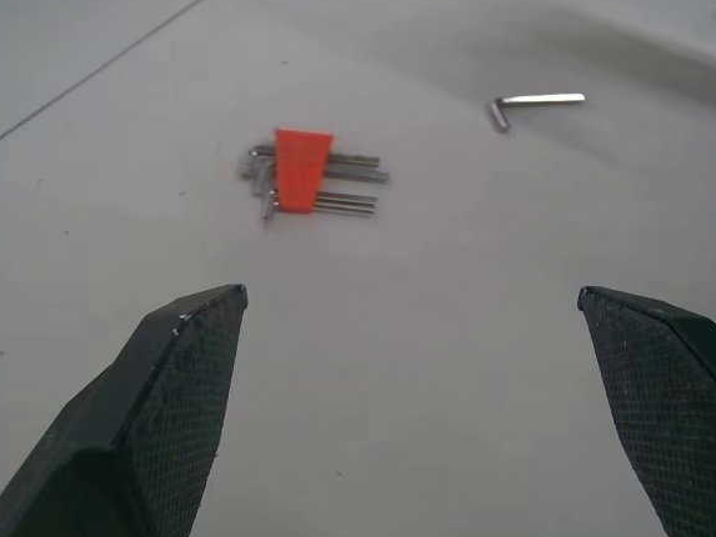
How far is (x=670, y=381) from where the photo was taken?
0.237ft

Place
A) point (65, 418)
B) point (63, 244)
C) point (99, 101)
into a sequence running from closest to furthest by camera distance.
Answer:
point (65, 418)
point (63, 244)
point (99, 101)

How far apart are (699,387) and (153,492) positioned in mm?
74

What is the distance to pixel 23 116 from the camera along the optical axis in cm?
23.5

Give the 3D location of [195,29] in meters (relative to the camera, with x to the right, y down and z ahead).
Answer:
(-0.097, -0.143, 0.291)

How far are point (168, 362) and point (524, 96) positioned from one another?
0.274 metres

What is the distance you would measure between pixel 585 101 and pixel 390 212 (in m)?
0.158

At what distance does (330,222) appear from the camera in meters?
0.216

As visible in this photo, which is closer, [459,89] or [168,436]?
[168,436]

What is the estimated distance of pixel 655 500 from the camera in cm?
7.7

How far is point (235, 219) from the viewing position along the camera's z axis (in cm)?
21.1

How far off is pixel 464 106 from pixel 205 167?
145mm

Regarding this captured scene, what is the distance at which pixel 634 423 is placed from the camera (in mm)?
81

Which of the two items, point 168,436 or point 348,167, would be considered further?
point 348,167

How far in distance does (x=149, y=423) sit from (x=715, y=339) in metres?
0.080

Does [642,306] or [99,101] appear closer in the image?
[642,306]

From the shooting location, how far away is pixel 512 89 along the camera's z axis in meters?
0.288

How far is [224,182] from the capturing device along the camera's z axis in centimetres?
22.3

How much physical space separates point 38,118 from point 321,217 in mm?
147

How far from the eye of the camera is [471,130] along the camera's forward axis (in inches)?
10.33

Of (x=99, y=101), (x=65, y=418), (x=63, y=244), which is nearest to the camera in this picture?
(x=65, y=418)

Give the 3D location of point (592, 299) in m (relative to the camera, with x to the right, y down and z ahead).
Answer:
(0.047, 0.006, 0.097)

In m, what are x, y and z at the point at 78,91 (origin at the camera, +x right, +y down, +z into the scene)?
(-0.142, -0.090, 0.248)
